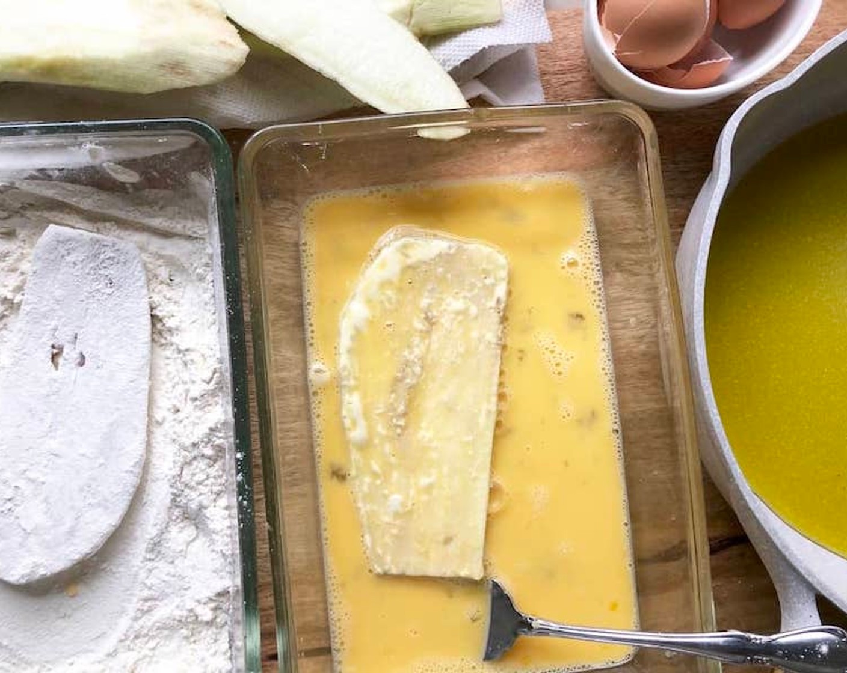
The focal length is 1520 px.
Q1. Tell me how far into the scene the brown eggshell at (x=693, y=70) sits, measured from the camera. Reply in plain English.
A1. About 65.5 cm.

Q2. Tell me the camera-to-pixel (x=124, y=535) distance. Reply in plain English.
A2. The camera is 64.6 cm from pixel (x=124, y=535).

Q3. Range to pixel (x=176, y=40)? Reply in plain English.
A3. It's roughly 62.7 cm from the lens.

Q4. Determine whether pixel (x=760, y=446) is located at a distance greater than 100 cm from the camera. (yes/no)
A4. no

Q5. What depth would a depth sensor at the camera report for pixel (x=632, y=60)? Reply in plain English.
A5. Depth: 65.2 cm.

